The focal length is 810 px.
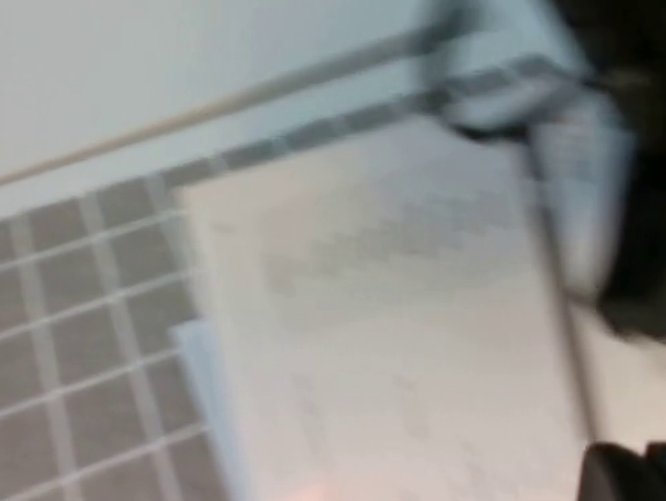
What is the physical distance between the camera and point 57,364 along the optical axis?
389 millimetres

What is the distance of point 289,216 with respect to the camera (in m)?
0.45

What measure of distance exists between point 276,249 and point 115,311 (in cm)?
8.9

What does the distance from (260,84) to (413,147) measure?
0.12 meters

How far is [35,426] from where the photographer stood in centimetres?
36.6

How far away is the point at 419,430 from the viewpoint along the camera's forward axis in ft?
1.09

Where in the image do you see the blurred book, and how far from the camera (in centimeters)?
(397, 349), 36.4 centimeters

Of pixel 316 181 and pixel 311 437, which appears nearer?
pixel 311 437

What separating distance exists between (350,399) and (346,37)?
0.981 feet

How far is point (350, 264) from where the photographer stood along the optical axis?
42.0 centimetres

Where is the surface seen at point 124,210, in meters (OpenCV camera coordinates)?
(-0.117, -0.022, 0.458)

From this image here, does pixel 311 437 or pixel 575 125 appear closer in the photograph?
pixel 311 437

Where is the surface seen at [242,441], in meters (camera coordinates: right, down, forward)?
(-0.038, 0.080, 0.338)

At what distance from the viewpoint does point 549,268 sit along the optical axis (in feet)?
1.30

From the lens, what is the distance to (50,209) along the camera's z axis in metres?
0.46

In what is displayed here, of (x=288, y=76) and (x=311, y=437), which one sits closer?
(x=311, y=437)

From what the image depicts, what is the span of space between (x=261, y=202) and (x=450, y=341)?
5.78 inches

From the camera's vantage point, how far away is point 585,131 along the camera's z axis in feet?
1.55
